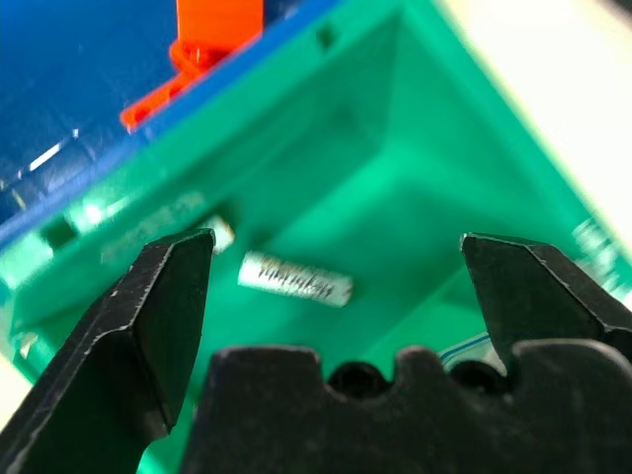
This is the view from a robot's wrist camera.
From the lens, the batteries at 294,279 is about 7 inches away.
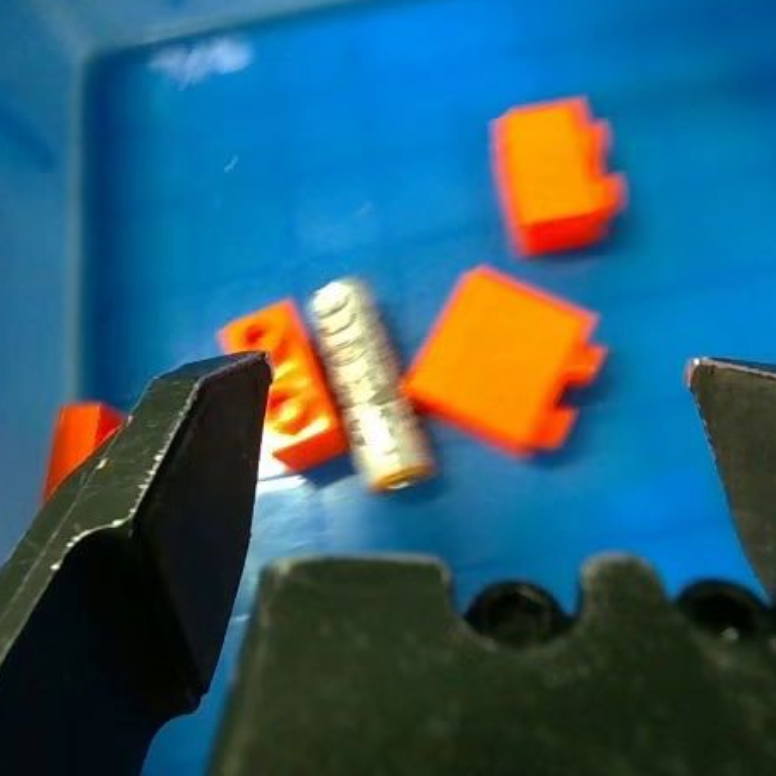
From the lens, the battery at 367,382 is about 6 inches away.
